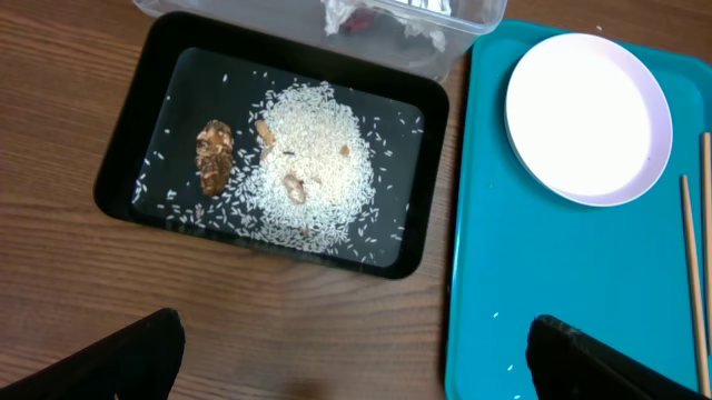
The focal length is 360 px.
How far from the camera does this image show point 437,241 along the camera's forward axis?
1.154 ft

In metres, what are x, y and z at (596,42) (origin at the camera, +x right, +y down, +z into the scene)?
(0.258, -0.171, 0.385)

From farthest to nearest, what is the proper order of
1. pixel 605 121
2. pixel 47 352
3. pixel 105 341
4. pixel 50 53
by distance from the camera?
pixel 605 121 > pixel 50 53 > pixel 47 352 > pixel 105 341

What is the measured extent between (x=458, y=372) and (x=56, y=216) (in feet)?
1.257

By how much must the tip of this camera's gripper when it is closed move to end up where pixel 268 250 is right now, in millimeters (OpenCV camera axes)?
(-78, 10, 225)

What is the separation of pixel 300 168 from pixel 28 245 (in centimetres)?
23.8

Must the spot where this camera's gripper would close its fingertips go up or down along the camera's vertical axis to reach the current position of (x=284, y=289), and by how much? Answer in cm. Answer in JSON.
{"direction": "down", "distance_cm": 4.6}

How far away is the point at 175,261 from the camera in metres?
0.316

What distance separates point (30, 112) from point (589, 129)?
54.4 cm

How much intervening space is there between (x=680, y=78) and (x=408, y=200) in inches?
14.26

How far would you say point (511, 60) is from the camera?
0.392 m

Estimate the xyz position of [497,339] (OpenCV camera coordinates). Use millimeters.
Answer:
(133, 131, 341)

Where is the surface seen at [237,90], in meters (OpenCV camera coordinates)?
(-0.115, -0.106, 0.344)

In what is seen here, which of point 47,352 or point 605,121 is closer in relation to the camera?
point 47,352

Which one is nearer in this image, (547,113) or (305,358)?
(305,358)

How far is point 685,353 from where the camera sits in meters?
0.364

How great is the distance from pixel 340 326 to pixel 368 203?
0.115 metres

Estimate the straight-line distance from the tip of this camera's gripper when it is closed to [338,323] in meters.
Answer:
0.246

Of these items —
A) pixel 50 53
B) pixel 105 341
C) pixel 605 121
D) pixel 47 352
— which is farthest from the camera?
pixel 605 121

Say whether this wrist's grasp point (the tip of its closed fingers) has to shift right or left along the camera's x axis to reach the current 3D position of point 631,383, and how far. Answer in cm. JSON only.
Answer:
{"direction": "right", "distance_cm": 4.8}

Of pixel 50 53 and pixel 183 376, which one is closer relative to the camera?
pixel 183 376

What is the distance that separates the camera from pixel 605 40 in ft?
1.261

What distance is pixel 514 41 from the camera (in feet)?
1.297

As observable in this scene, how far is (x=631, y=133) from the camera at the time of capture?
1.278ft

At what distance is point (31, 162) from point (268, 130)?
20.6cm

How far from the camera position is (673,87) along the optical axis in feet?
1.359

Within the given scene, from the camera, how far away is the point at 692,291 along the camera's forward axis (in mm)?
375
